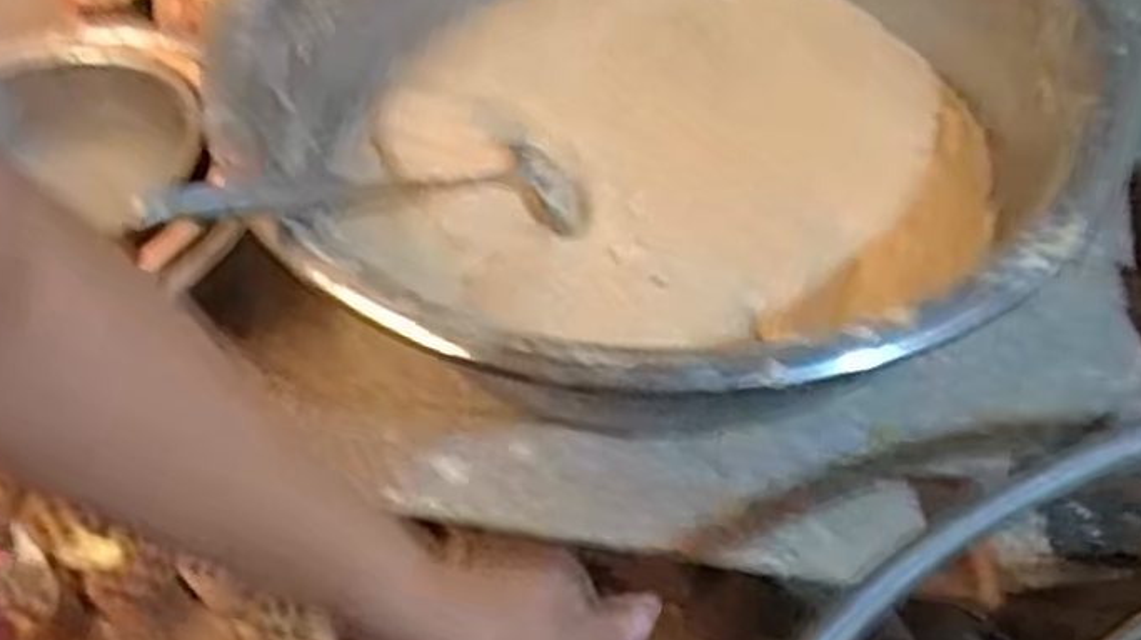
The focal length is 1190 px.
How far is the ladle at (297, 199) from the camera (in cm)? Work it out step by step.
Endpoints: (137, 199), (589, 202)
Actual size ≈ 28.1 cm
Size in the image = sqrt((589 - 137)^2 + (202 - 199)^2) = 452 px
Depth = focal length * actual size / size in the image = 1190 * 28.1 / 452 = 74.0 cm
